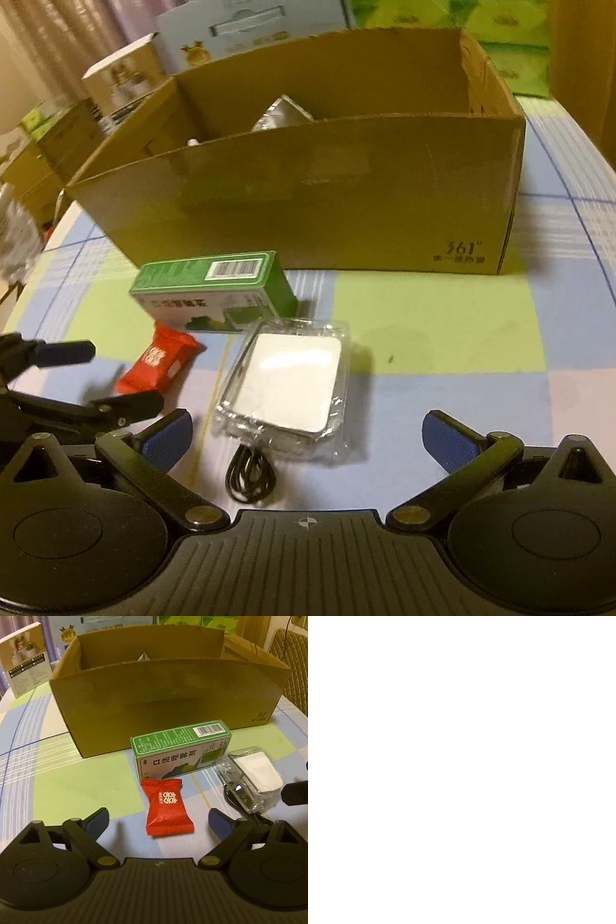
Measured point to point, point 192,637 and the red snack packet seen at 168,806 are 36 cm apart.
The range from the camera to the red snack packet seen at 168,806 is 17 cm.
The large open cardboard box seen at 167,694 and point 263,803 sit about 16 cm from each other.
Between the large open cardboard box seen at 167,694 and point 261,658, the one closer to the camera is the large open cardboard box seen at 167,694.
